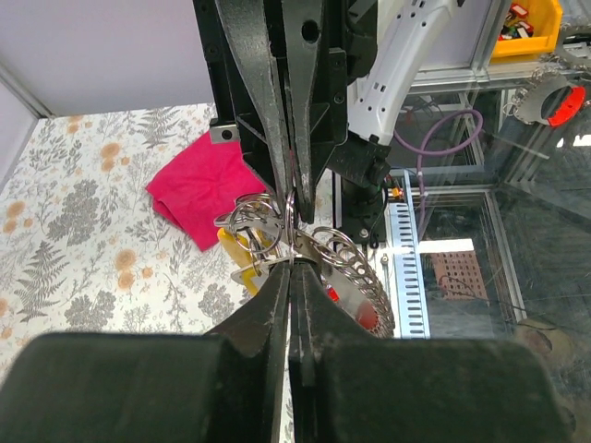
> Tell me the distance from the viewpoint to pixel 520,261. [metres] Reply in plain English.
From the lens, pixel 520,261 is about 0.536 metres away.
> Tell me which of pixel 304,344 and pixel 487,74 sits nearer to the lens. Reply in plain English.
Of pixel 304,344 and pixel 487,74, the lower depth value goes to pixel 304,344.
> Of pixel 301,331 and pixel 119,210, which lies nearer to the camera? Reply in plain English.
Between pixel 301,331 and pixel 119,210, the one more in the foreground is pixel 301,331.
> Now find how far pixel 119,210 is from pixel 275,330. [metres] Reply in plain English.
The direct distance between pixel 275,330 and pixel 119,210 works out to 0.694 metres.
